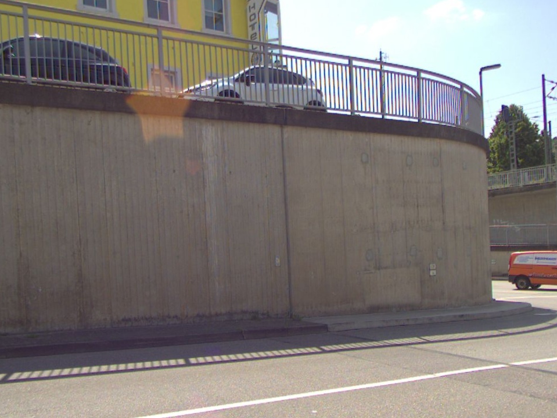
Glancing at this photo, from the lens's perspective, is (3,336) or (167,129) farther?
(167,129)

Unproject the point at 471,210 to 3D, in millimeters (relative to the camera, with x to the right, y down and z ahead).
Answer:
(5415, 89, 17217)

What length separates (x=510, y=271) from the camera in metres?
31.2

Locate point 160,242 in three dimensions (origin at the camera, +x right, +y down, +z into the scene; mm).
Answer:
(-2156, 573, 10242)

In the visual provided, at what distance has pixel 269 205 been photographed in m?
11.9

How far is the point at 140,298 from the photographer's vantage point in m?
9.94

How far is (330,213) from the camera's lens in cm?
1295

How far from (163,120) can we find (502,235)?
3917 cm

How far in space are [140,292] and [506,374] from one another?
19.2 feet

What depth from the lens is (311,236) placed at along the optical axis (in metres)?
12.5

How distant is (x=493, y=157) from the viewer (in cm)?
7685

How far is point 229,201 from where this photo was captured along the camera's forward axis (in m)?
11.3

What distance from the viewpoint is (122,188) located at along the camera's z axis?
388 inches

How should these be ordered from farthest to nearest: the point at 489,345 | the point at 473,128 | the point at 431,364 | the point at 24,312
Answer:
the point at 473,128
the point at 489,345
the point at 24,312
the point at 431,364

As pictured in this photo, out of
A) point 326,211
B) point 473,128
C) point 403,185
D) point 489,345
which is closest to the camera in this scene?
point 489,345

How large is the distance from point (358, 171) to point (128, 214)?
5860 millimetres

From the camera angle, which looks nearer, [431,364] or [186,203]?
[431,364]

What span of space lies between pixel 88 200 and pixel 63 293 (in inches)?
62.1

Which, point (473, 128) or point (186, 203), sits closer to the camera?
point (186, 203)

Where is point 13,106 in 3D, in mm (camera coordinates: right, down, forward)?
(-4225, -1588, 8804)

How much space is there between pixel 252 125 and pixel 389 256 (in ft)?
15.9

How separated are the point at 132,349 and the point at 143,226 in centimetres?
261

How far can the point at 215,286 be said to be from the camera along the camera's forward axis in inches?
431
